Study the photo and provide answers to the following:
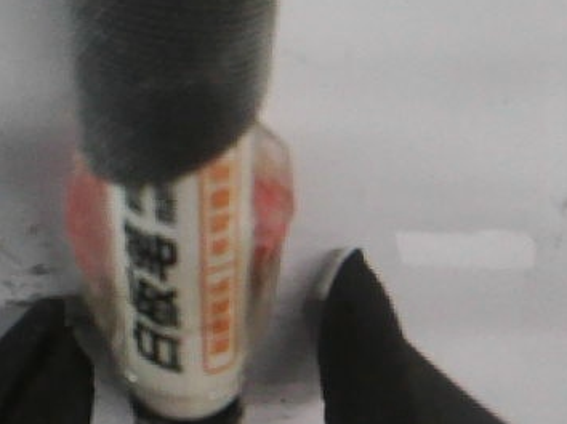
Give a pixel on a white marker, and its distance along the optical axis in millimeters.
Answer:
(180, 292), 84 millimeters

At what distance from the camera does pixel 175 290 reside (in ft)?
0.27

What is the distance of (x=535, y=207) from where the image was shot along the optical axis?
0.12m

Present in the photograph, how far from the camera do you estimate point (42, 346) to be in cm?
9.3

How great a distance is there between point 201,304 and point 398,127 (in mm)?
37

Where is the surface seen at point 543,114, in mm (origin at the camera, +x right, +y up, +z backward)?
(33, 13, -105)

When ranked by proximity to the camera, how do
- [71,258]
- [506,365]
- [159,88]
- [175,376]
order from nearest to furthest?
1. [159,88]
2. [175,376]
3. [71,258]
4. [506,365]

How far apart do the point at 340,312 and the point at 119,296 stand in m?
0.04

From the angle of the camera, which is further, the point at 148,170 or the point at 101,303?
the point at 101,303

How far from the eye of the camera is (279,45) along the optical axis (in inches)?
3.77

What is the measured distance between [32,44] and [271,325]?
5.8 cm

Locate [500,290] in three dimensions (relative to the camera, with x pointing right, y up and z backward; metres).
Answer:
(0.033, -0.012, -0.125)

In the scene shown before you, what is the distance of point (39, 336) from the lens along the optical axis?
9.5 cm

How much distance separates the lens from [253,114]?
75 mm

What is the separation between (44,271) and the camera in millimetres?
114

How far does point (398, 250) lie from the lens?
118mm

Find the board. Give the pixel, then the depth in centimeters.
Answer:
(524, 20), 9.6 centimeters

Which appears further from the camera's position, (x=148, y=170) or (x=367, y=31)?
(x=367, y=31)

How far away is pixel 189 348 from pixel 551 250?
5.9 centimetres
